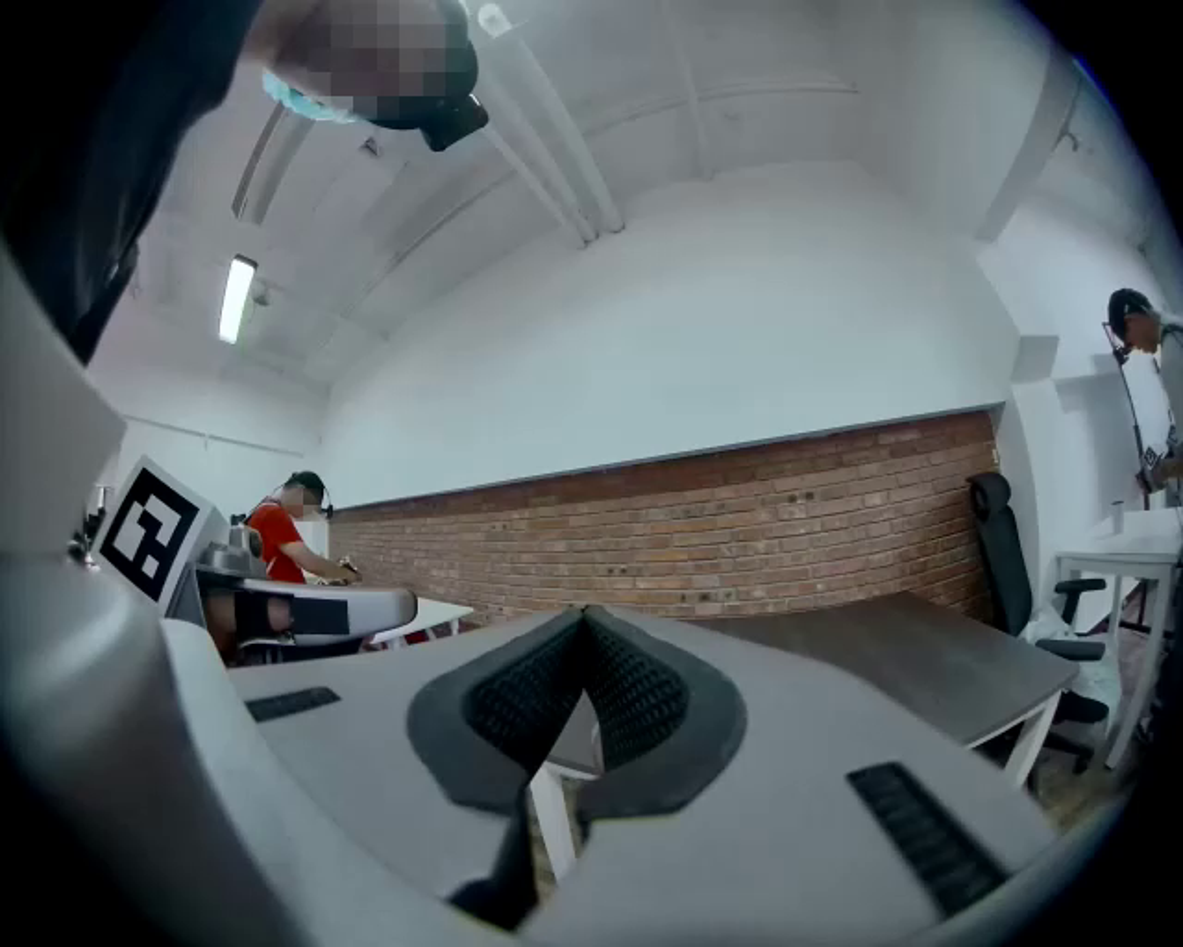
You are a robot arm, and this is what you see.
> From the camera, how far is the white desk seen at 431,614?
approximately 121.8 centimetres
